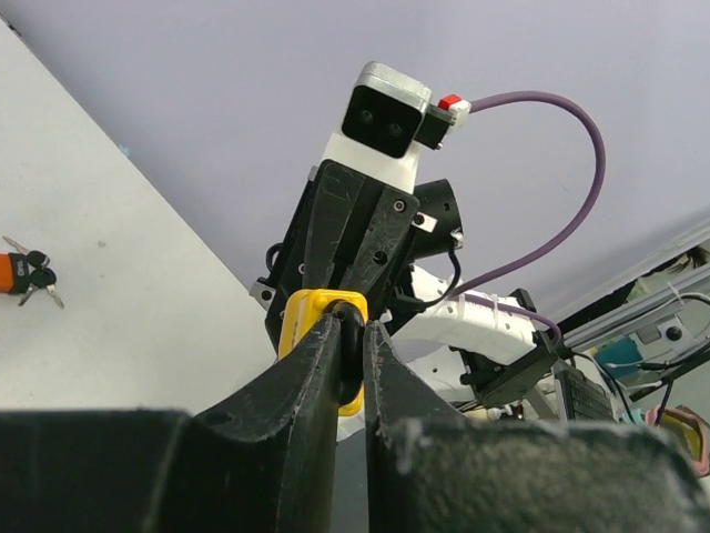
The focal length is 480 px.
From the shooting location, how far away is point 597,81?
72.1 centimetres

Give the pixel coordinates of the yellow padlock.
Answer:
(307, 317)

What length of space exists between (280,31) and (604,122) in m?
0.527

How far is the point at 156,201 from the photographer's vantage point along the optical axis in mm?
824

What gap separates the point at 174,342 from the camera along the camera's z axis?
692 mm

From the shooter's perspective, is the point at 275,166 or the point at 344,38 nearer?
the point at 344,38

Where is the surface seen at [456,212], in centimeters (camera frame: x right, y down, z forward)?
(7.6, -4.0, 36.0)

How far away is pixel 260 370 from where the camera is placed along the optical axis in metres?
0.803

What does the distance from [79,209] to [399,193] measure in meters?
0.590

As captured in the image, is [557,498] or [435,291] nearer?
[557,498]

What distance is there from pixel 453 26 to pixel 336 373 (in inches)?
28.43

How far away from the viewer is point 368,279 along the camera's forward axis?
255 millimetres

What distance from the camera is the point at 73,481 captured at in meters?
0.032

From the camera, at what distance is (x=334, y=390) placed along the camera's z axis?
10.8cm

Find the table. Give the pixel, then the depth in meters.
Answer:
(69, 333), 0.575 meters

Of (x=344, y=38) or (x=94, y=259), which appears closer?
(x=94, y=259)

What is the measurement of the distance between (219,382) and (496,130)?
1.925 ft

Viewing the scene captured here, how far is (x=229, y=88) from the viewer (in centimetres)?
79.4

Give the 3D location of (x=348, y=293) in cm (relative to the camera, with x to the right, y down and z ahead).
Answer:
(-0.2, 1.0, 18.3)
